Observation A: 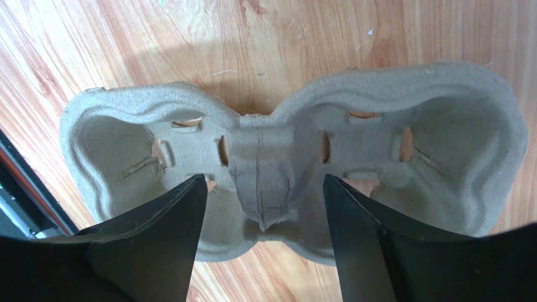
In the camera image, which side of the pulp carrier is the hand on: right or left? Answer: Left
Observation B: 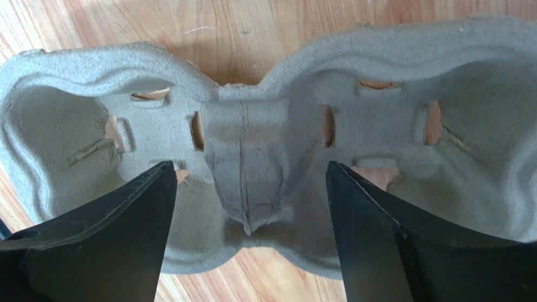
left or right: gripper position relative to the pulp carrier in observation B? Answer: Left
